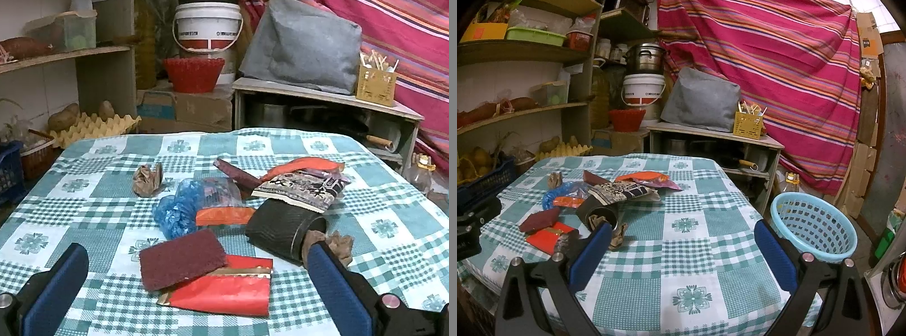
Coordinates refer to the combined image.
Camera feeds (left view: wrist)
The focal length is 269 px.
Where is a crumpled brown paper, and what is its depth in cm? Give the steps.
Position in the image: (149, 179)
Opposite edges: (147, 165), (147, 197)
Span in pixels = 197 − 165 = 32 px
Real span ≈ 4.7 cm
Depth = focal length × real span ÷ span in pixels = 269 × 4.7 ÷ 32 = 39.5 cm
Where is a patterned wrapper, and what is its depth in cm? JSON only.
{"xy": [305, 187], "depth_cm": 30.7}
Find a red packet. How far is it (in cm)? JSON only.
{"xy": [231, 291], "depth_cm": 21.6}
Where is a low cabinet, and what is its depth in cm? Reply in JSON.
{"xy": [326, 111], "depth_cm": 109.8}
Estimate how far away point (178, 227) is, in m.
0.295
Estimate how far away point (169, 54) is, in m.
1.138
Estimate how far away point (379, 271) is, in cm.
23.7
